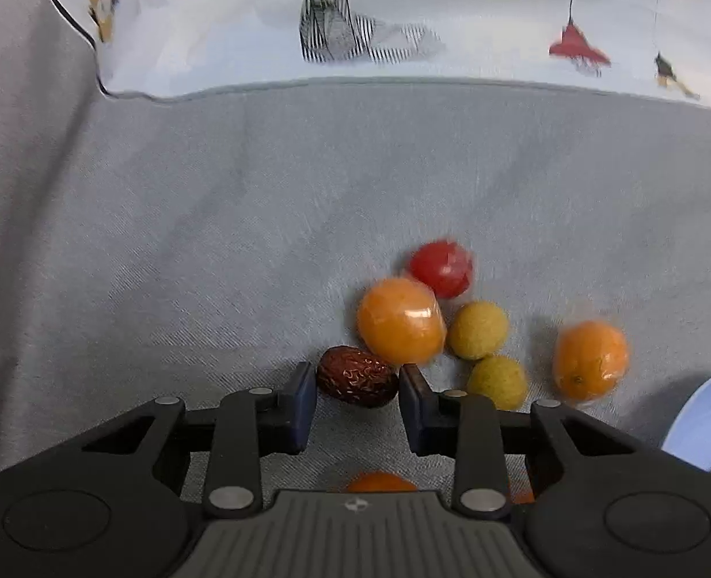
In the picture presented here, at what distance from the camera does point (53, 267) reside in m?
0.199

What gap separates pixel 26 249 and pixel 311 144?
18.4 cm

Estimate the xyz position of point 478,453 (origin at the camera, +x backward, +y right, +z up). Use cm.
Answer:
(-7.6, 2.4, -3.2)

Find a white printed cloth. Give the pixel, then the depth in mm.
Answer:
[430, 0], 319 mm

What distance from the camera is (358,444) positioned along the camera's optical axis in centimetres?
17.5

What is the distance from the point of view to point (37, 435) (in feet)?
0.515

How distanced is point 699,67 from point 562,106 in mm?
318

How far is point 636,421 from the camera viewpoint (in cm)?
18.4

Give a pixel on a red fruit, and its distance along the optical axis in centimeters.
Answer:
[441,269], 19.8 centimeters

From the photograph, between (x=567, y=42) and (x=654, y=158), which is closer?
(x=654, y=158)

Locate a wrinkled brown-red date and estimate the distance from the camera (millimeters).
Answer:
(355, 376), 152 millimeters

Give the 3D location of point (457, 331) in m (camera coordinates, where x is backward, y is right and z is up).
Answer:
(-0.191, 0.046, -0.020)

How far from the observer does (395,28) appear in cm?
32.8

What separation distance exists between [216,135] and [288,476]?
215mm

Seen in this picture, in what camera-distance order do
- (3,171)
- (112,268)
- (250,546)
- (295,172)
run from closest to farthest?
(250,546)
(3,171)
(112,268)
(295,172)

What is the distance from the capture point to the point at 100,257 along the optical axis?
0.208 meters

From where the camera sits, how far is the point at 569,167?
10.50 inches

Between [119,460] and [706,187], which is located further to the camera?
[706,187]

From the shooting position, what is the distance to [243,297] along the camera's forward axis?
20.4 cm

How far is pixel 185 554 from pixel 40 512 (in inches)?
1.03
